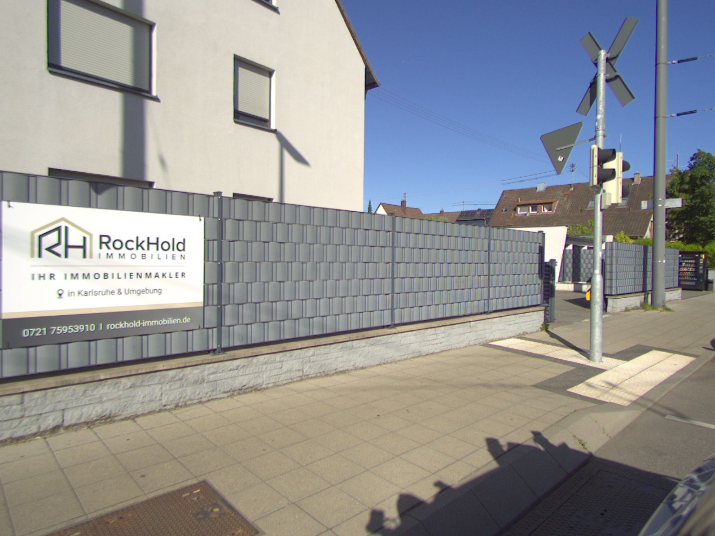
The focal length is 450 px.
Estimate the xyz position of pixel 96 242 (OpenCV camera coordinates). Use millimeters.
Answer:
(-2053, -189, 3401)

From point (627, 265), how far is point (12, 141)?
14557 millimetres

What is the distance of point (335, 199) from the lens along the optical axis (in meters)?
12.1

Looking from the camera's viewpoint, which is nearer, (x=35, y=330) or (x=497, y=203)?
(x=35, y=330)

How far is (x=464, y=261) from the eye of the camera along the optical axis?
7191 mm

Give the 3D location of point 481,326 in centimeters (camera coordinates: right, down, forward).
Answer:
(203, 93, 744)

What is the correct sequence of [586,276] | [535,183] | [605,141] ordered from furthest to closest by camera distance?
[535,183] > [586,276] > [605,141]

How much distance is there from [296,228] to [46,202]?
7.59 feet

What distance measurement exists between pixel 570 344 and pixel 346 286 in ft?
14.8

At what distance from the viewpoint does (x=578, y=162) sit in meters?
54.8

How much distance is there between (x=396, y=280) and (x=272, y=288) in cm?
194

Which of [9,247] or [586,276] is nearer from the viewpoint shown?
[9,247]

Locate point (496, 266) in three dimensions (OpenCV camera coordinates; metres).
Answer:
(2.41, -0.02, 7.86)

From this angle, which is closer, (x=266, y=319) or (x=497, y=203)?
(x=266, y=319)

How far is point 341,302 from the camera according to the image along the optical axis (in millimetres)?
5280

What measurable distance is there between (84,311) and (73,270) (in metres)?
0.32

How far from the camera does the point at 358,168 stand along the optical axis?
12731mm

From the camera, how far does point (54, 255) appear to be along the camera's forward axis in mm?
3219

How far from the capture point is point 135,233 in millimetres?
3630

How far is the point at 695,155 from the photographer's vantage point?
35791mm

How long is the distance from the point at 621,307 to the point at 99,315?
1299 centimetres

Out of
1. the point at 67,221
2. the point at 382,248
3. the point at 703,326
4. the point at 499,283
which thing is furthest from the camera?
the point at 703,326

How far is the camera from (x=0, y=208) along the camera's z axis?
299 centimetres
